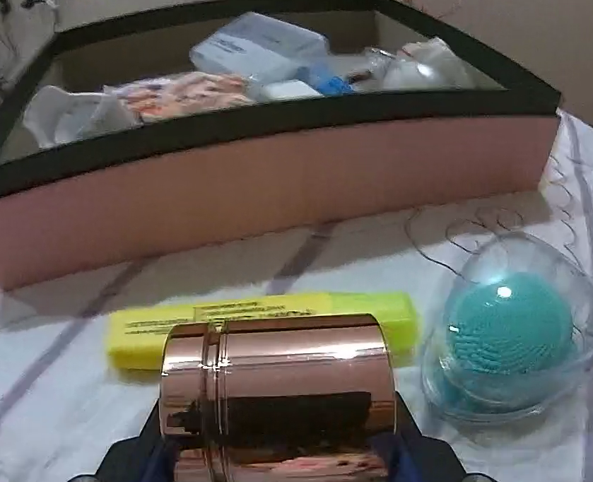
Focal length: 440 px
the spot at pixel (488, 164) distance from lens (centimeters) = 19.4
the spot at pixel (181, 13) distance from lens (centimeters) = 31.5
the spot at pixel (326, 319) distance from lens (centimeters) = 10.7
